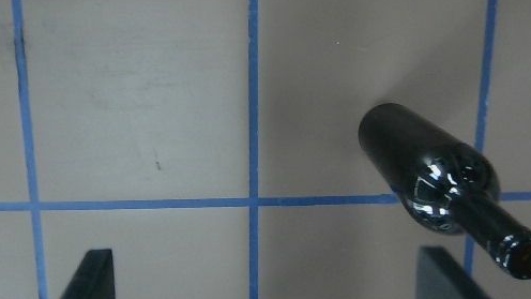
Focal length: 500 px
Query: Before grasping the wine bottle, should you move the gripper right? Write 1 for yes and 0 for no.
Result: 1
Query: What is the depth gap between the gripper fingertips and the wine bottle, along the approach direction only?
Result: 7.7 inches.
